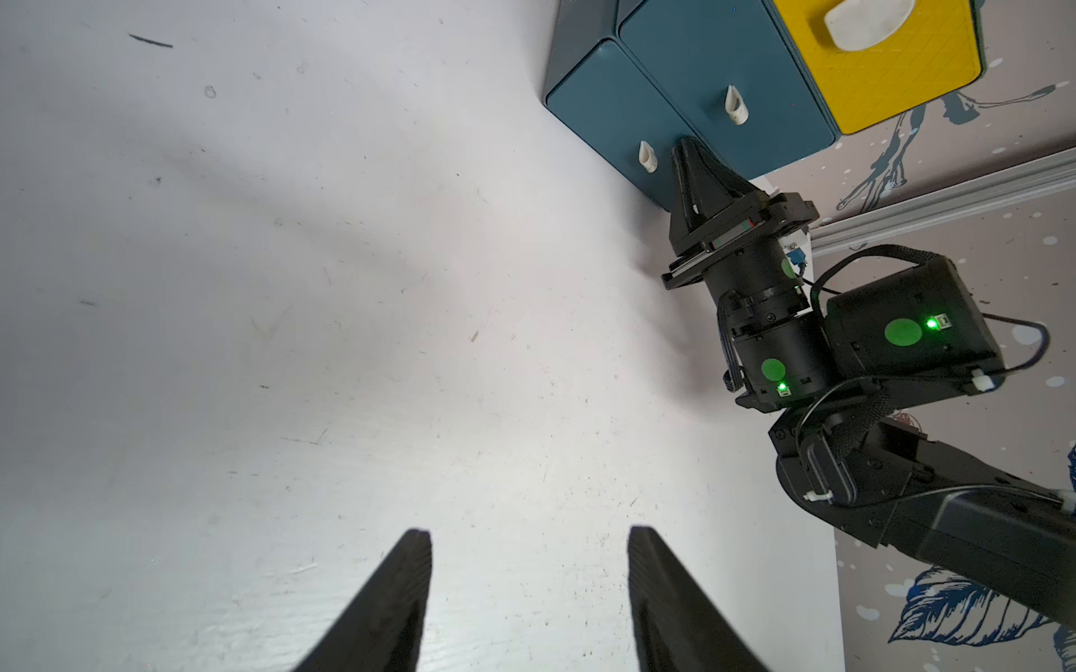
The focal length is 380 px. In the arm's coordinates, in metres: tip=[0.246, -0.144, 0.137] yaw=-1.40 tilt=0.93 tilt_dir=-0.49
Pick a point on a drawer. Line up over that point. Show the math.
Drawer: pixel (704, 45)
Where the gripper would land: (372, 480)
Gap right in the picture: about 0.147 m
Gap up in the picture: about 0.247 m
Picture right, in the arm's axes = (cos(yaw), sin(yaw)) = (cos(-1.40), sin(-1.40)) = (0.170, -0.985)
Picture up, in the arm's axes = (-sin(yaw), cos(yaw)) = (0.985, 0.170)
Move = gap right * picture right + gap up * picture up = 0.147 * (0.170, -0.985) + 0.247 * (0.985, 0.170) = (0.268, -0.103) m
New position = tip + move = (0.246, -0.144) + (0.268, -0.103) = (0.514, -0.247) m
Length of the move = sqrt(0.268^2 + (-0.103)^2) = 0.287 m
Lined up before moving (within 0.02 m)? 0.287 >= 0.02, so no
